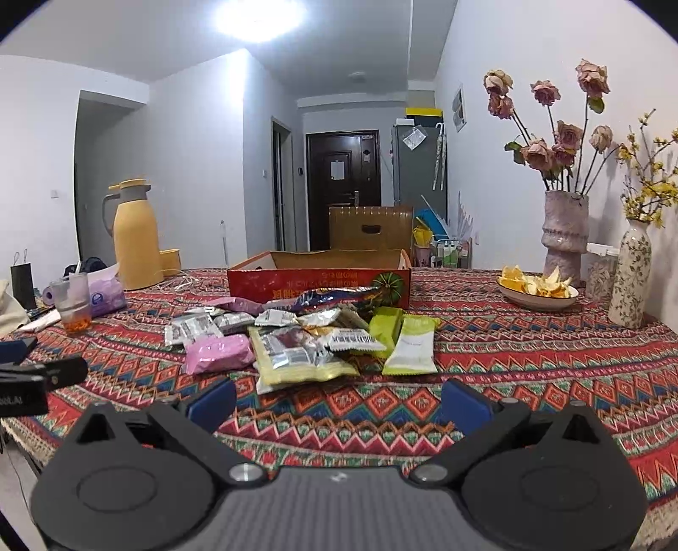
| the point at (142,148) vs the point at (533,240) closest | point at (533,240) |
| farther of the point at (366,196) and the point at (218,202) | point at (366,196) |
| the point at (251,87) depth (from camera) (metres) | 2.61 |
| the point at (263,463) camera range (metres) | 0.20 |
